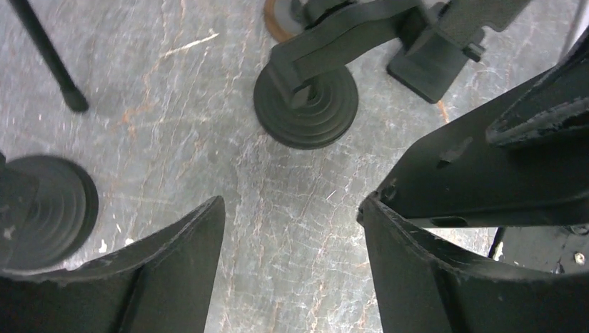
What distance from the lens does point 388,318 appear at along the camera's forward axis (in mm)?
109

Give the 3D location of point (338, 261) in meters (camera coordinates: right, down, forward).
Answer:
(0.044, 0.095, 0.308)

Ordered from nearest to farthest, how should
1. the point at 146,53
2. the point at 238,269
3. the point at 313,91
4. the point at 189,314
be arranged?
the point at 189,314 < the point at 238,269 < the point at 313,91 < the point at 146,53

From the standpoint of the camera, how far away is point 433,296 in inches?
2.87

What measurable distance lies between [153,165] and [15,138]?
145mm

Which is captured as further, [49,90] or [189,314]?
[49,90]

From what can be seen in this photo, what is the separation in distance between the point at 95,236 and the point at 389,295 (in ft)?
0.998

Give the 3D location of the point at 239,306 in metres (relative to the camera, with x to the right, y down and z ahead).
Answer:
(-0.053, 0.135, 0.297)

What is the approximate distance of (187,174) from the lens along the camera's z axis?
32.0 cm

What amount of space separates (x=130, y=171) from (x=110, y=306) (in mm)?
293

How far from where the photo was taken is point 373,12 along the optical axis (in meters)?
0.136

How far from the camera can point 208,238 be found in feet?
0.395

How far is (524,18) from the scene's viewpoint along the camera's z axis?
14.55 inches

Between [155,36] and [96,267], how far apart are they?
0.344 metres

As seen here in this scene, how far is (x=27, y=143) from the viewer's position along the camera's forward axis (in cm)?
32.1

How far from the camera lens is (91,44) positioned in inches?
13.55

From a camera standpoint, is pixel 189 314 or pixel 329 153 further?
pixel 329 153

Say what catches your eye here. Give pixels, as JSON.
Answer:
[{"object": "stand", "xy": [307, 105]}]
